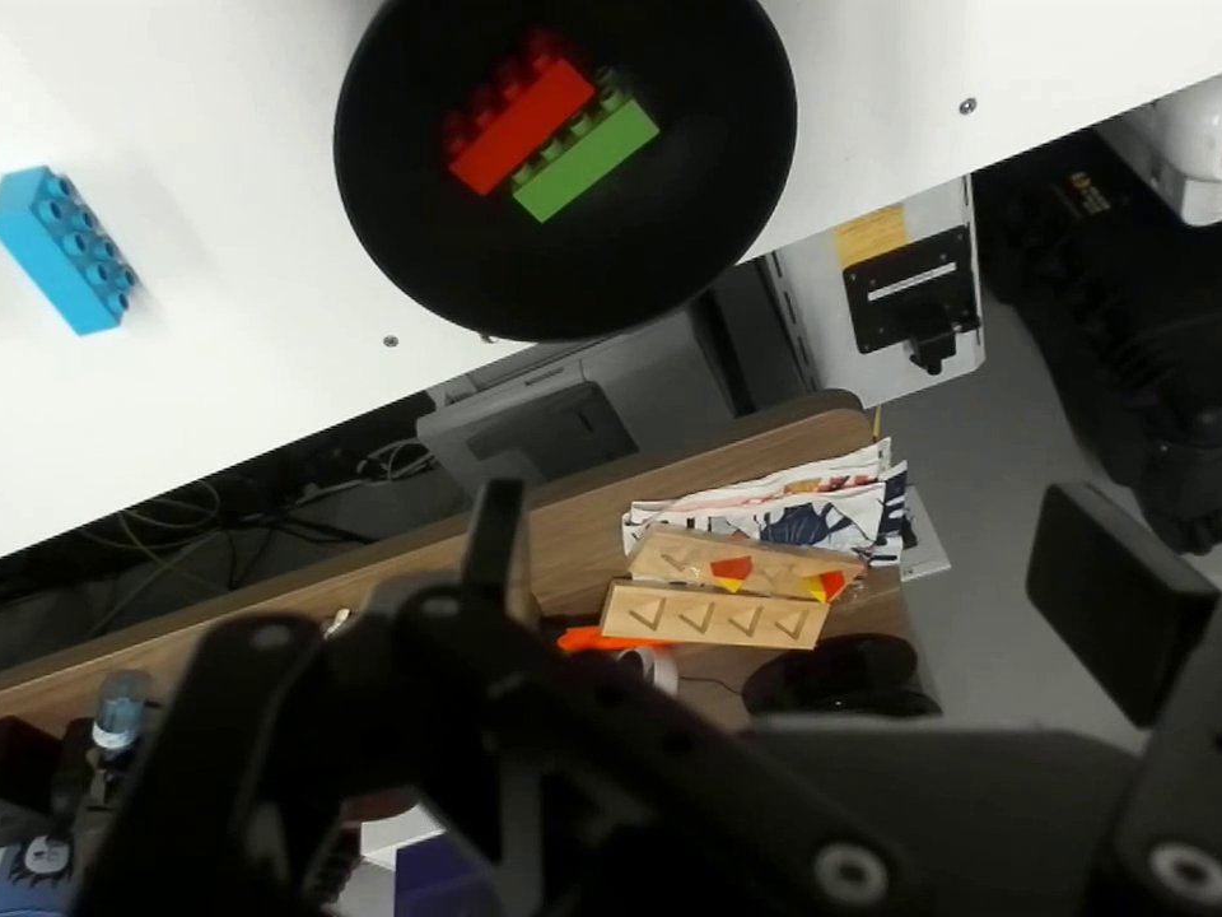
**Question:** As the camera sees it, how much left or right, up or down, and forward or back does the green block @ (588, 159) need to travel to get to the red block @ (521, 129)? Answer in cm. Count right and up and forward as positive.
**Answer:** (-2.6, 0.7, -1.6)

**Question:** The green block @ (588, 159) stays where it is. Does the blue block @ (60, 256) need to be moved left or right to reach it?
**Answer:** right

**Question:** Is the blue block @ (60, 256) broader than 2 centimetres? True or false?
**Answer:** True.

